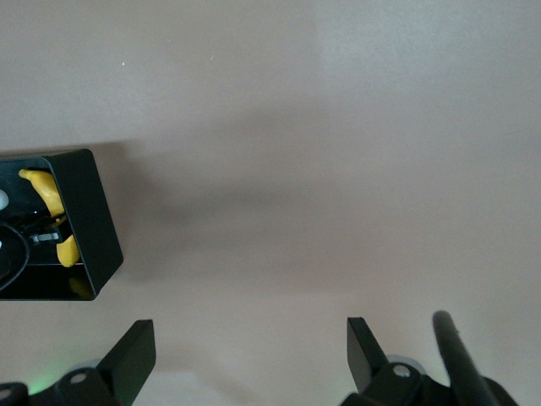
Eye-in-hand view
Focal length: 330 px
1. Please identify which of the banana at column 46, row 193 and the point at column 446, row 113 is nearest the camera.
point at column 446, row 113
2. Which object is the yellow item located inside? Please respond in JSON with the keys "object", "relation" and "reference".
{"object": "yellow item", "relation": "in", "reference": "black box"}
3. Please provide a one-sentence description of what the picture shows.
The picture shows a pale, smooth surface with an open black box holding a yellow banana-like object and other items at the left, and two black gripper fingers at the bottom edge.
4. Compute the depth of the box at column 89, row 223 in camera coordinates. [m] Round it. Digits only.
0.51
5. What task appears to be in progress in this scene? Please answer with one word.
Sorting
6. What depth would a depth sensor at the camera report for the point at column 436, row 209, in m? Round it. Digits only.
0.50
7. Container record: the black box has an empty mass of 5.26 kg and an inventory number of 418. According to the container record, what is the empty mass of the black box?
5.26 kg
